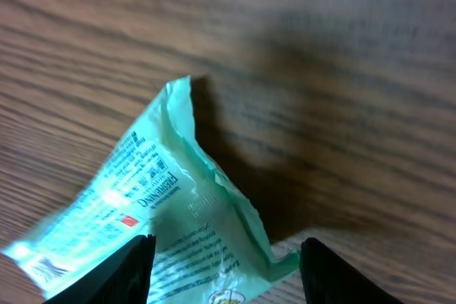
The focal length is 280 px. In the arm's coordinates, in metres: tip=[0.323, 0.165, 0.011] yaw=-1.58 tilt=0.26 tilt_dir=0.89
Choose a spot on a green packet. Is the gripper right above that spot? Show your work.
Green packet: pixel (159, 207)
Where the gripper would land: (228, 250)
Offset right in the picture ≈ -0.025 m
Offset up in the picture ≈ 0.013 m
Picture right, in the arm's axes = (cos(yaw), sin(yaw)) = (cos(-1.58), sin(-1.58)) = (-0.009, -1.000)
Picture up, in the arm's axes = (-sin(yaw), cos(yaw)) = (1.000, -0.009)
Move = offset right * picture right + offset up * picture up = -0.025 * (-0.009, -1.000) + 0.013 * (1.000, -0.009) = (0.013, 0.025) m
Goal = tip + move = (0.323, 0.165) + (0.013, 0.025) = (0.336, 0.190) m
Length of the move = sqrt(0.013^2 + 0.025^2) = 0.028 m
Lined up (within 0.02 m)? 0.028 >= 0.02, so no
